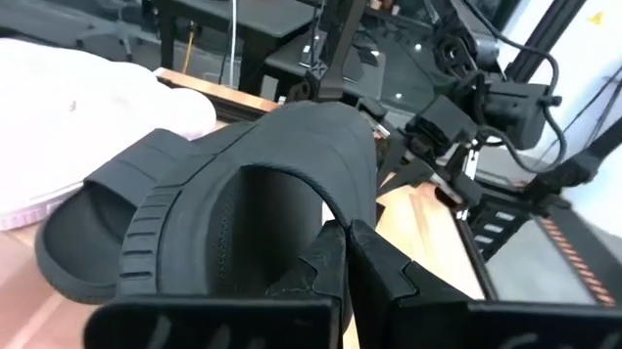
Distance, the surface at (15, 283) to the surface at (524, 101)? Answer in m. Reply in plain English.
The distance separating the surface at (15, 283) and the surface at (524, 101) is roughly 0.591 metres.
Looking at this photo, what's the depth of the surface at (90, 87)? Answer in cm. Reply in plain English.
The camera sees the surface at (90, 87) at a depth of 29.7 centimetres.
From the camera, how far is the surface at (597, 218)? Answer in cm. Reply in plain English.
The z-distance from the camera to the surface at (597, 218) is 240.1 centimetres.
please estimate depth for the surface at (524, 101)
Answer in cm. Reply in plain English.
The range from the camera to the surface at (524, 101) is 35.9 centimetres.
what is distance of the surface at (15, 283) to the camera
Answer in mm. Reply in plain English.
Measured from the camera, the surface at (15, 283) is 331 millimetres away.
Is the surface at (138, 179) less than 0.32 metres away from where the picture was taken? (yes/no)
Yes
